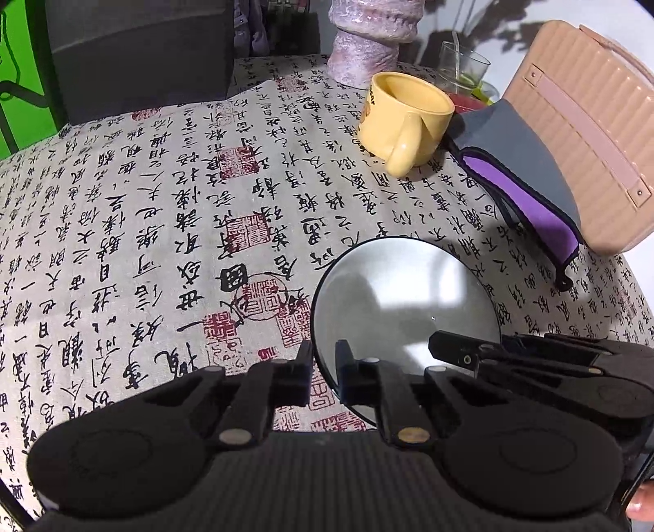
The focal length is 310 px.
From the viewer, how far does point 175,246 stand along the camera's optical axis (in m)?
0.23

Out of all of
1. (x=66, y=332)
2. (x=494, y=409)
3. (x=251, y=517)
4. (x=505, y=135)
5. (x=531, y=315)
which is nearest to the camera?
(x=251, y=517)

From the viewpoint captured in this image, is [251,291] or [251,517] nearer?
[251,517]

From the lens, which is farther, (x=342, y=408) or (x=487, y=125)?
(x=487, y=125)

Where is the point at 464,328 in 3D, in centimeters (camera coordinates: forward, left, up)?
(19.0, -9.5, -3.8)

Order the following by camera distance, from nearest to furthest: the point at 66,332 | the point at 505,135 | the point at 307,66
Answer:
1. the point at 66,332
2. the point at 505,135
3. the point at 307,66

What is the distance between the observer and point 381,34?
1.081 feet

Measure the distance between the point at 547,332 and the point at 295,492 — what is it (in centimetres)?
30.5

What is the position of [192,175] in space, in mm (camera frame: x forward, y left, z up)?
(276, 134, 97)

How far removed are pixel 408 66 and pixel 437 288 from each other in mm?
572

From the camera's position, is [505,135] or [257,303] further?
[505,135]

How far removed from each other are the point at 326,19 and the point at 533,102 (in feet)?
4.79

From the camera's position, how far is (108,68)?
0.26 metres

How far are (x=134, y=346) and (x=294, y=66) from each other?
19.11 inches

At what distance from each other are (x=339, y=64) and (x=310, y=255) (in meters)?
0.35

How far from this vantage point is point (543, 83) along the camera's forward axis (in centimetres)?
29.7

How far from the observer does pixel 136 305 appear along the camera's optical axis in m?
0.20

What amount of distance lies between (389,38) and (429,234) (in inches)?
12.02

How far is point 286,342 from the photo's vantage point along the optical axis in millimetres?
208

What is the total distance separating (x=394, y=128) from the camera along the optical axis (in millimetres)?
280

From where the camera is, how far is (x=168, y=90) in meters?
0.32

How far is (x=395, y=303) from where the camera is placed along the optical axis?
0.20 meters

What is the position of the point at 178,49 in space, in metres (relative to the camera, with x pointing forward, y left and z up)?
(0.273, 0.184, 0.280)
